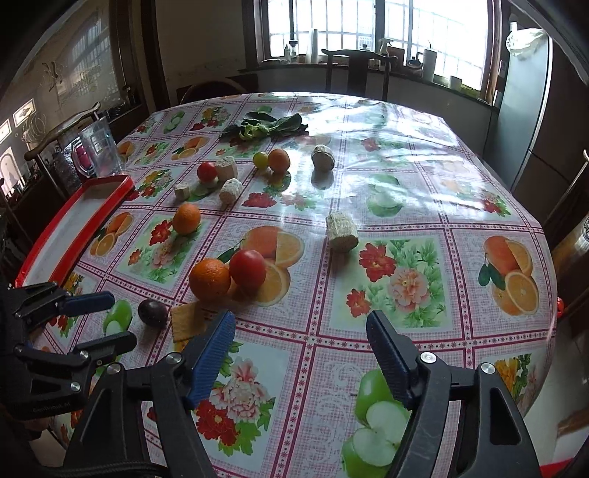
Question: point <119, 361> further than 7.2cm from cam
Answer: yes

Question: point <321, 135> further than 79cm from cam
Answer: no

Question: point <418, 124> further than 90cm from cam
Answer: no

